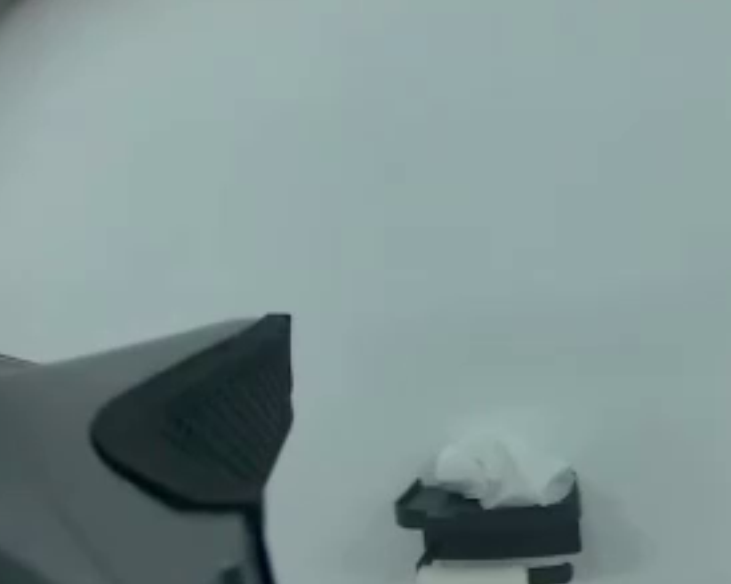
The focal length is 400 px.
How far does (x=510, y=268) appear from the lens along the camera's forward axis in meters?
0.477

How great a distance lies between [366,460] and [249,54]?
72.9 centimetres

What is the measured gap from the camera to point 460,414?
479 millimetres

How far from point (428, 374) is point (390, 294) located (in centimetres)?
10.8

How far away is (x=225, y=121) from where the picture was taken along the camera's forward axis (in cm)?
71.8

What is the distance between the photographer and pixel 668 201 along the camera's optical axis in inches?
15.90

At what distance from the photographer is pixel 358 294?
1.807ft

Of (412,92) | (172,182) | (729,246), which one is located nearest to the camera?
(729,246)

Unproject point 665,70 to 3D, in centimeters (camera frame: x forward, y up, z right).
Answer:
(41.3, 30.2, 43.3)

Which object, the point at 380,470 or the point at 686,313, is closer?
the point at 686,313

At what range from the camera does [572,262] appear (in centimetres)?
44.7

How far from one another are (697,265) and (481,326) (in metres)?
0.275

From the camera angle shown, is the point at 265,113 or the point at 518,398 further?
the point at 265,113

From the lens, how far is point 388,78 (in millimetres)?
597

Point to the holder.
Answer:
(497, 526)

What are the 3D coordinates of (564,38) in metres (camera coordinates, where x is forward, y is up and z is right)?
(0.484, 0.385, 0.296)

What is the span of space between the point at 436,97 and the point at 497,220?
0.223 metres

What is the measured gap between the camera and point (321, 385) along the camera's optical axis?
552 millimetres
